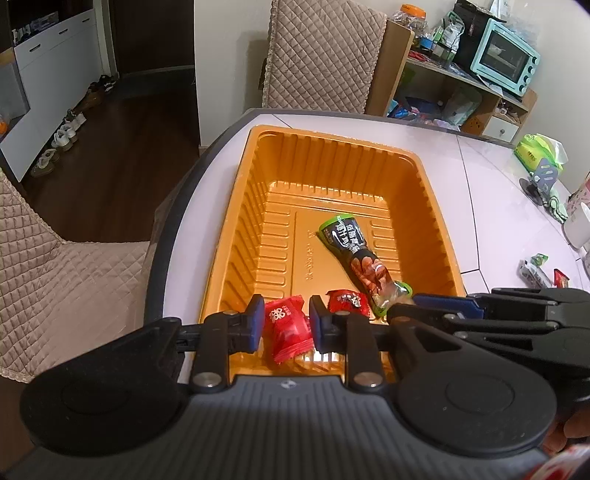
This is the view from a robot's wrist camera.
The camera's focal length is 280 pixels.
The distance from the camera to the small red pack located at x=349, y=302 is 240 mm.
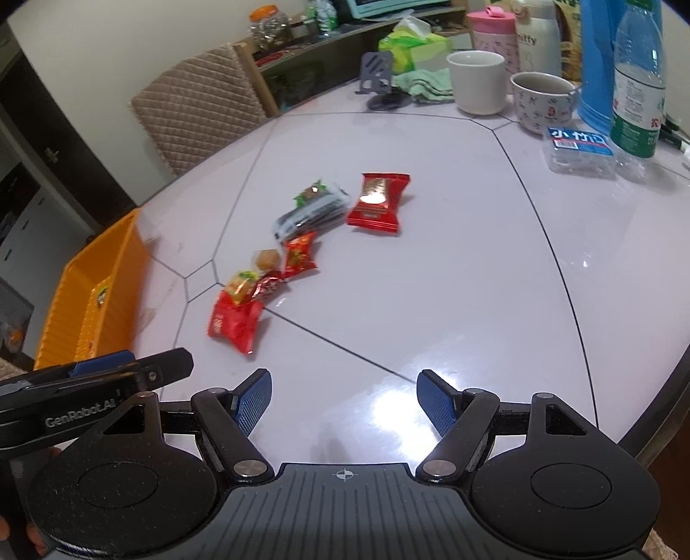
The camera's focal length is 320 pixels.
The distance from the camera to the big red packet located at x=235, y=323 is 273 mm.
